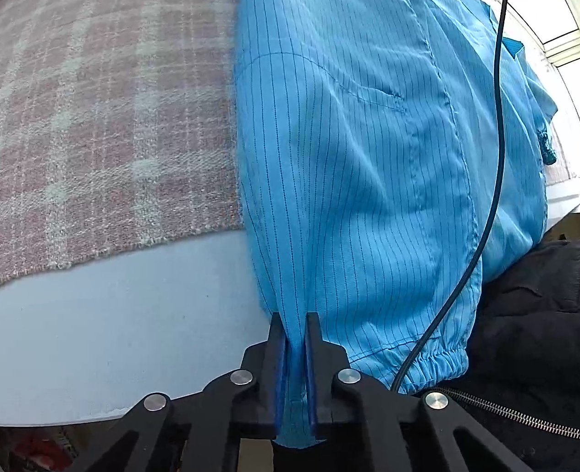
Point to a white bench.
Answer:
(93, 339)

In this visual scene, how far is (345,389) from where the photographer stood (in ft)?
0.218

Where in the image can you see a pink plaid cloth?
(71, 119)

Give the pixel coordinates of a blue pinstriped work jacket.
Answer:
[346, 142]

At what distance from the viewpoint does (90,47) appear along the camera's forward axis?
0.117 metres

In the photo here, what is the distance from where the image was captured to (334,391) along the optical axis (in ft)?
0.225

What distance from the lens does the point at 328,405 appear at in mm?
64
